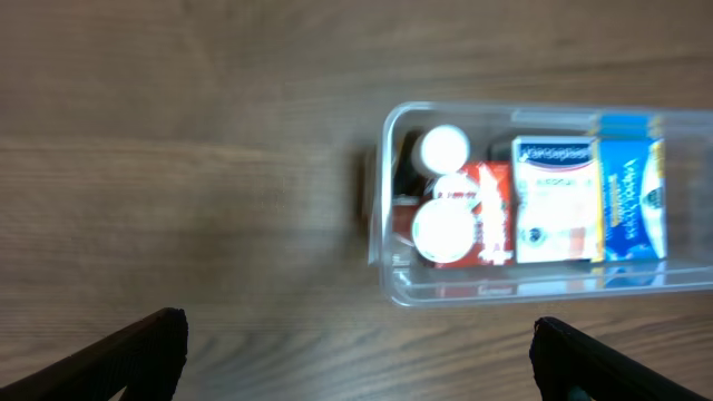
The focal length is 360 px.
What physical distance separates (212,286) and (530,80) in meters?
0.353

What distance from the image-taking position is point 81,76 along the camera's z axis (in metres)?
0.287

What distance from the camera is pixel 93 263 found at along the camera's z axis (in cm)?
28.6

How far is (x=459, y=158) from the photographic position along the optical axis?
21.5 cm

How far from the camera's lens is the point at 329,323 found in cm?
31.7

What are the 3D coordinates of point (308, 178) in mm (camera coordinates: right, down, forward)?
(-43, -20, 316)

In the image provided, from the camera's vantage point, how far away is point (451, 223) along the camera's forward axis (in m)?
0.189

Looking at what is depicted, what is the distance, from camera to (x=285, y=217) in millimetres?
312

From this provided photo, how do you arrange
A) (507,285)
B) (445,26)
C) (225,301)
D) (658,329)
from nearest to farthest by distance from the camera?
(507,285), (225,301), (445,26), (658,329)

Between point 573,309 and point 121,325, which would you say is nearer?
point 121,325

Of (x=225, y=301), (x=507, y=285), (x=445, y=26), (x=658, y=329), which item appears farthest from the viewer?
(x=658, y=329)

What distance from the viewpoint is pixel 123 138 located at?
29.2 centimetres

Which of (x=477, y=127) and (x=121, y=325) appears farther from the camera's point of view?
(x=477, y=127)

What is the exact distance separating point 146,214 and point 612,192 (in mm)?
407

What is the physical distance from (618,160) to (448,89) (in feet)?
0.558

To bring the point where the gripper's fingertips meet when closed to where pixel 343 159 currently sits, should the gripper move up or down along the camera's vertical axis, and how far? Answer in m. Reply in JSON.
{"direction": "up", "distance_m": 0.071}

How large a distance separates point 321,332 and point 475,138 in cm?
22.7

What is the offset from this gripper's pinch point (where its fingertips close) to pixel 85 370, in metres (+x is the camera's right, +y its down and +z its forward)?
(-0.046, -0.005, -0.033)

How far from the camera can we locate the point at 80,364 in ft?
0.206

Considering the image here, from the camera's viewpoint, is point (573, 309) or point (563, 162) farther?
point (573, 309)

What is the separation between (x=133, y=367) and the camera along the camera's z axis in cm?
7.4

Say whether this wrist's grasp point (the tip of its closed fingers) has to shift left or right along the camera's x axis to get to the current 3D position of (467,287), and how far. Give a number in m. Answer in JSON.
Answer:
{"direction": "right", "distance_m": 0.081}

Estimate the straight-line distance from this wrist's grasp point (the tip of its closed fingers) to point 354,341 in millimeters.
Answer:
243

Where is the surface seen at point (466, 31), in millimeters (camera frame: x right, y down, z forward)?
(104, -163, 344)

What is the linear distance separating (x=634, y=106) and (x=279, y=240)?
0.386 meters

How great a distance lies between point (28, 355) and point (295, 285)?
0.210 meters

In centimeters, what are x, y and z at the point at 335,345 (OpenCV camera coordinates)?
(-1.9, 12.7, 31.8)
